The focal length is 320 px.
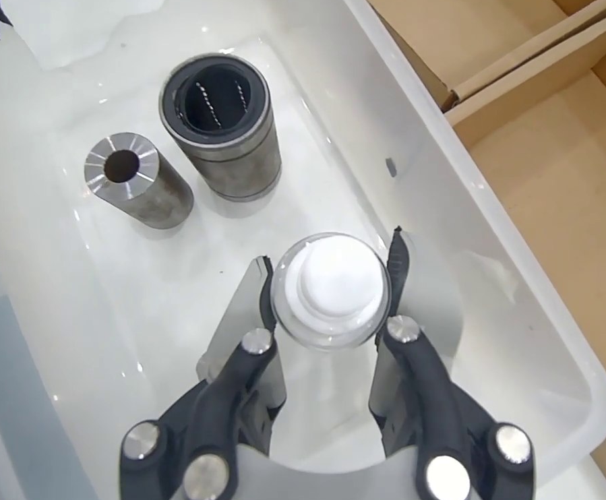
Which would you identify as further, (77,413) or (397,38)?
(77,413)

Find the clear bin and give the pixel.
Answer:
(425, 131)

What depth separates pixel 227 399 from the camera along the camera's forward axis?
7.4 cm

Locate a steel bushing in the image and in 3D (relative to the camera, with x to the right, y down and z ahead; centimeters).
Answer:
[137,184], at (-8.4, -3.3, 16.9)

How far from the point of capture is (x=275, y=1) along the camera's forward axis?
210 millimetres

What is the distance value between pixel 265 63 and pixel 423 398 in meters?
0.25

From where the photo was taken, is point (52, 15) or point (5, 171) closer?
point (52, 15)

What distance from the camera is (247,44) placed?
9.54 inches

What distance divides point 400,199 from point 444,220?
39mm

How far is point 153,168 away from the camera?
0.17 m

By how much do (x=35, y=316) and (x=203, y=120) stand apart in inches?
6.27

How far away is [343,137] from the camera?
0.21m

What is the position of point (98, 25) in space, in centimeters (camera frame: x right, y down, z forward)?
(-11.8, -12.9, 18.9)

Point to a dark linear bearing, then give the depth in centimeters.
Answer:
(226, 131), 15.2 centimeters

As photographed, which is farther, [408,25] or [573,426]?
[408,25]

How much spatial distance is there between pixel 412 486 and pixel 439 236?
0.12 meters

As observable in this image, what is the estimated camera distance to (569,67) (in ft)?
0.60

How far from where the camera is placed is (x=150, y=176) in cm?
17.0

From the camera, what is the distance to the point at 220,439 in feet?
0.21

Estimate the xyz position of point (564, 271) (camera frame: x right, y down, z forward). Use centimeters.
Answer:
(17.9, 1.4, 19.9)
